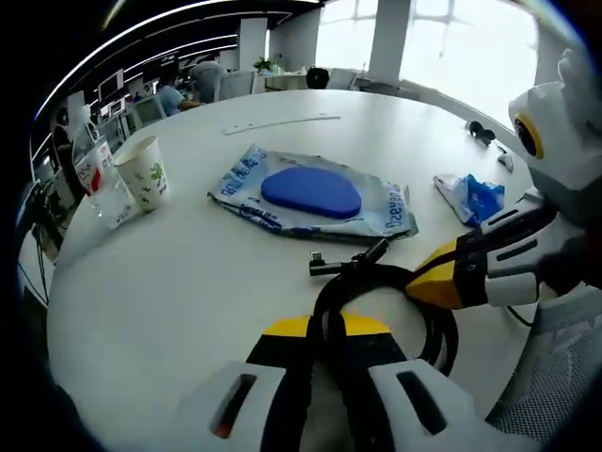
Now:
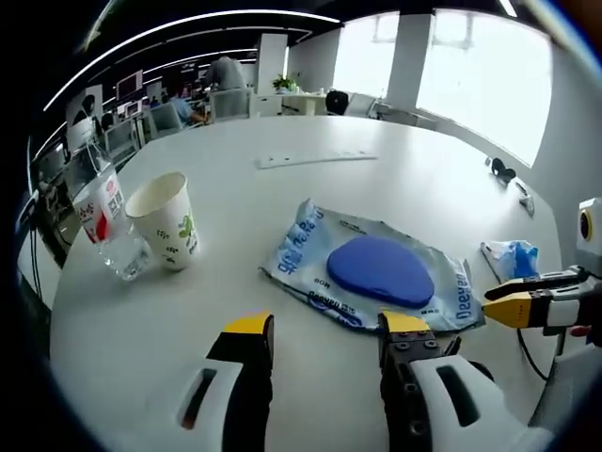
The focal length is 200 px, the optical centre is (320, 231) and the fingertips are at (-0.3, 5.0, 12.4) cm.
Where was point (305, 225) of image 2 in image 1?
[247, 162]
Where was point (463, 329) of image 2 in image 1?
[391, 236]
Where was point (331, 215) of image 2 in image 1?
[272, 154]
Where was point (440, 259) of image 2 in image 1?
[375, 182]
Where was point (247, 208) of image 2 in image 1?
[209, 161]
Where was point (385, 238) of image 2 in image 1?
[318, 168]
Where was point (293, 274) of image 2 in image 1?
[233, 196]
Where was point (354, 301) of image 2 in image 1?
[279, 212]
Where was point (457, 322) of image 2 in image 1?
[385, 230]
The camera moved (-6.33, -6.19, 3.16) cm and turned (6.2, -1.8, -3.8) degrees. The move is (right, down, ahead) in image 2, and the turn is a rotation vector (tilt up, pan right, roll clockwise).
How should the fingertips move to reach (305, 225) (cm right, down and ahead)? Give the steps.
Same point in image 1: (247, 162)
Lens distortion: too large to triangulate
Depth by eye ~ 21.1 cm
Right of the camera = (x - centre x) * depth / focal length = (305 - 320) * 21.1 / 200 = -1.6 cm
Down from the camera = (y - centre y) * depth / focal length = (225 - 231) * 21.1 / 200 = -0.6 cm
Offset = (right, down, depth) - fingertips = (-1.6, -0.6, 21.1) - (-0.3, 5.0, 12.4) = (-1.3, -5.6, 8.7) cm
If I closed now, would that point be between the fingertips? no
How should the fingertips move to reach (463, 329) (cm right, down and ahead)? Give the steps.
Same point in image 1: (391, 236)
Lens distortion: too large to triangulate
Depth by eye ~ 13.2 cm
Right of the camera ~ 13.1 cm
Down from the camera ~ 8.9 cm
Offset = (right, down, depth) - fingertips = (13.1, 8.9, 13.2) - (-0.3, 5.0, 12.4) = (13.4, 3.9, 0.8) cm
If I closed now, would that point be between the fingertips? no
